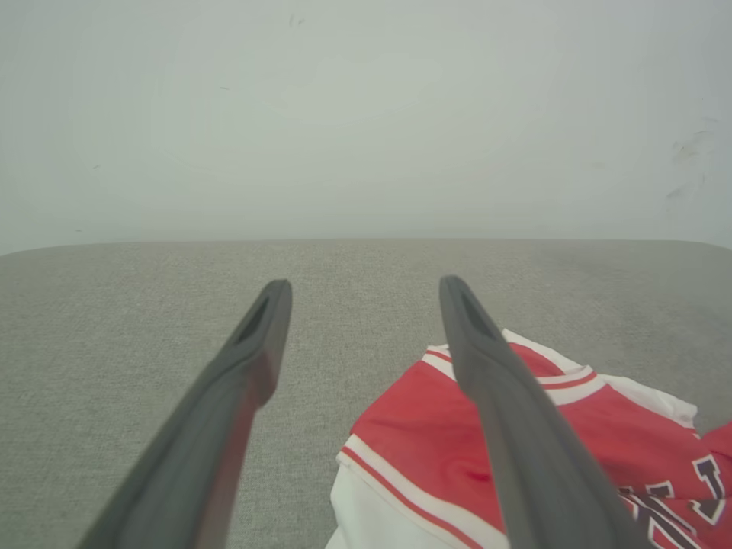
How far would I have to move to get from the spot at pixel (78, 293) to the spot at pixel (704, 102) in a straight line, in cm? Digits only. 99.3
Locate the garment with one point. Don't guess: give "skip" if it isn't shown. (431, 441)
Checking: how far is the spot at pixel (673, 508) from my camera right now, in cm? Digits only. 19.1
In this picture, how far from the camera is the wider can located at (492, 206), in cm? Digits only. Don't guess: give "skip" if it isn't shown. skip
